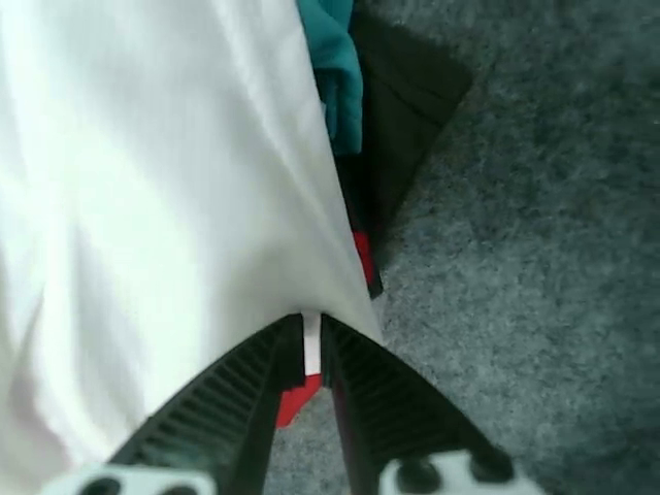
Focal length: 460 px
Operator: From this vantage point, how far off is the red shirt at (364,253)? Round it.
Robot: 15cm
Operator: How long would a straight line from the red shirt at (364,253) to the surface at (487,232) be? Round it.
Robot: 5cm
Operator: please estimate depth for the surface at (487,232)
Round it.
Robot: 16cm
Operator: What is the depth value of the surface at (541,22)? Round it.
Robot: 14cm
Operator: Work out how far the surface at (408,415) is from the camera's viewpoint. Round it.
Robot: 9cm
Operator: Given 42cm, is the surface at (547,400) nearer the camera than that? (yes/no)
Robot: Yes
